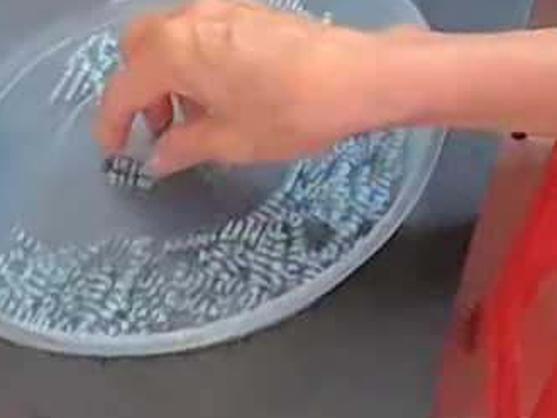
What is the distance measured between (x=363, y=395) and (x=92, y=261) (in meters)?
0.140

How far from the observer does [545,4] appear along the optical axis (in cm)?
147.5

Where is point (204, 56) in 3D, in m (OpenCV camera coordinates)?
(-0.028, -0.059, 0.368)

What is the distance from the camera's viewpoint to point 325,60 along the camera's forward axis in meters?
0.353

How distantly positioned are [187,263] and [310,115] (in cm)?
8.8

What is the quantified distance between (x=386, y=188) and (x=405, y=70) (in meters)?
0.078

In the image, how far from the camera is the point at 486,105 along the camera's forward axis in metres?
0.351

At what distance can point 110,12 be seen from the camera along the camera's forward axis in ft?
1.611

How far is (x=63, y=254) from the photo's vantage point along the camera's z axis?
0.408 m

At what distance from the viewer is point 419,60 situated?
0.349 meters

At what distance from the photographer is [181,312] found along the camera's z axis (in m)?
0.387

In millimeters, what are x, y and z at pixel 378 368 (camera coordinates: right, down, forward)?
(48, 75, 455)

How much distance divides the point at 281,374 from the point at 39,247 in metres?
0.123

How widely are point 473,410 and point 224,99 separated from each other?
87.0cm

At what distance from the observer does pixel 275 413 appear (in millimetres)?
443

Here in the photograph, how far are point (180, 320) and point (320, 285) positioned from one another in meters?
0.060

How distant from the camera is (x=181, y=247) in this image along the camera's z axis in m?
0.406

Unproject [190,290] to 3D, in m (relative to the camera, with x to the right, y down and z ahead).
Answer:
(-0.035, 0.032, 0.393)
